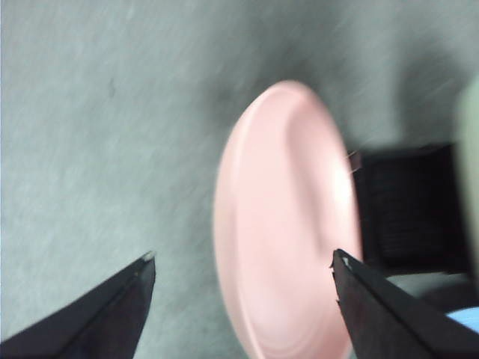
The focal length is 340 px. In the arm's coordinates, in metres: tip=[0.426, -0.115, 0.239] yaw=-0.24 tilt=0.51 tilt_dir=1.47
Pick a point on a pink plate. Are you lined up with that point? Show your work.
Pink plate: pixel (289, 225)
Where the gripper would land: (259, 247)
Error right in the image ≈ 0.021 m
Error up in the image ≈ 0.015 m
Image right, in the arm's axes = (cos(yaw), sin(yaw)) = (cos(-0.24), sin(-0.24)) = (0.971, -0.238)
Image up, in the arm's axes = (-sin(yaw), cos(yaw)) = (0.238, 0.971)
Move = error right * image right + error up * image up = 0.021 * (0.971, -0.238) + 0.015 * (0.238, 0.971) = (0.024, 0.010) m
Target = tip + move = (0.426, -0.115) + (0.024, 0.010) = (0.450, -0.105) m
Distance to move = sqrt(0.024^2 + 0.010^2) = 0.026 m
Lined up (within 0.02 m)? 0.026 >= 0.02, so no
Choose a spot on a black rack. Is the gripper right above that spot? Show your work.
Black rack: pixel (405, 205)
Where the gripper would land: (259, 247)
Error right in the image ≈ 0.131 m
Error up in the image ≈ 0.034 m
Image right, in the arm's axes = (cos(yaw), sin(yaw)) = (cos(-0.24), sin(-0.24)) = (0.971, -0.238)
Image up, in the arm's axes = (-sin(yaw), cos(yaw)) = (0.238, 0.971)
Move = error right * image right + error up * image up = 0.131 * (0.971, -0.238) + 0.034 * (0.238, 0.971) = (0.135, 0.002) m
Target = tip + move = (0.426, -0.115) + (0.135, 0.002) = (0.561, -0.113) m
Distance to move = sqrt(0.135^2 + 0.002^2) = 0.135 m
Lined up (within 0.02 m)? 0.135 >= 0.02, so no
